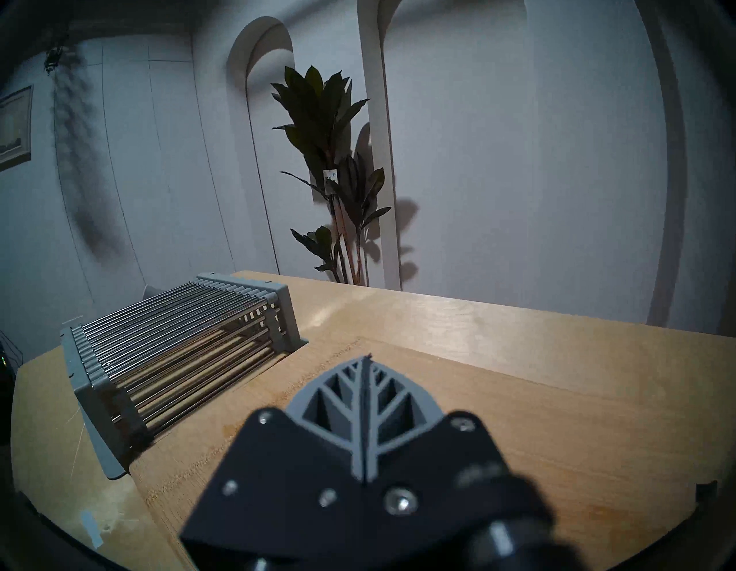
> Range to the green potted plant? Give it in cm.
126.2
